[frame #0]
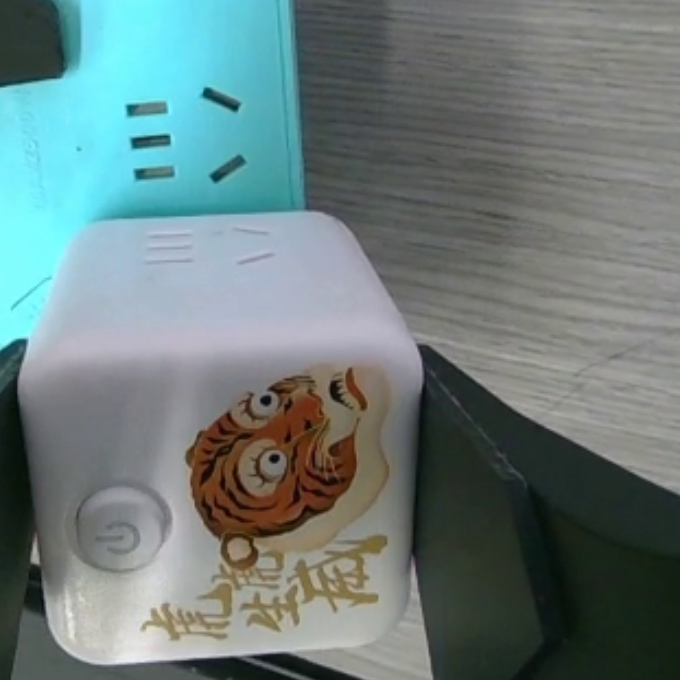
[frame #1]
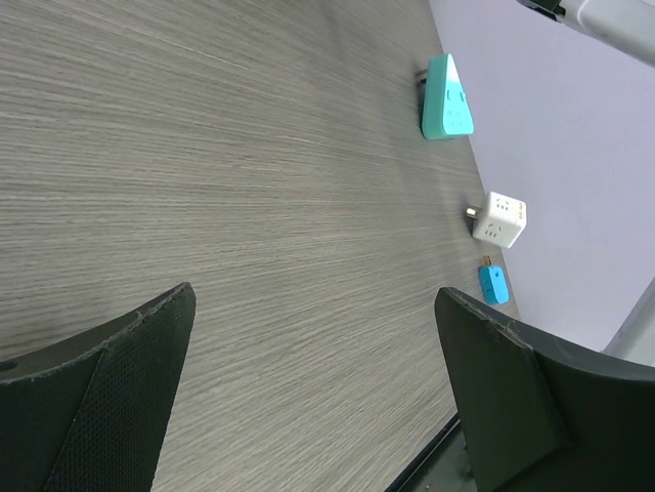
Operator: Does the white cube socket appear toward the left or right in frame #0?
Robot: Left.
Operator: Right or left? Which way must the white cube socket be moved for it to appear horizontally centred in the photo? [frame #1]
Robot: Left.
